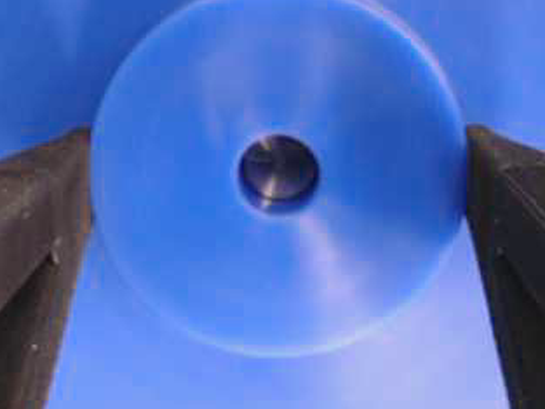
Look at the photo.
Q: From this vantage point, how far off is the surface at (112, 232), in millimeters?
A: 157
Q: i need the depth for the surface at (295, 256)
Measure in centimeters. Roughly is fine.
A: 16
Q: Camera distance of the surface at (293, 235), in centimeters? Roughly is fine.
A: 16
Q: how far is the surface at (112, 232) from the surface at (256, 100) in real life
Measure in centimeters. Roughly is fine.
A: 3
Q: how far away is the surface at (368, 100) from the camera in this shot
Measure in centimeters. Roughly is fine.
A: 15
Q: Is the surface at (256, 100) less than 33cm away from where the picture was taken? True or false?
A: True
